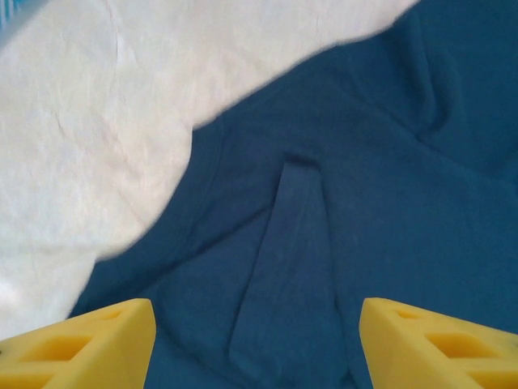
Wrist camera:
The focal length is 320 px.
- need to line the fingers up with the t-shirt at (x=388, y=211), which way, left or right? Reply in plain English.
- Right, that's it.
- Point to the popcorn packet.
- I don't see the popcorn packet anywhere in the frame.
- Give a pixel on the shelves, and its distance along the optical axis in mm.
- I can't tell, because I don't see any shelves.
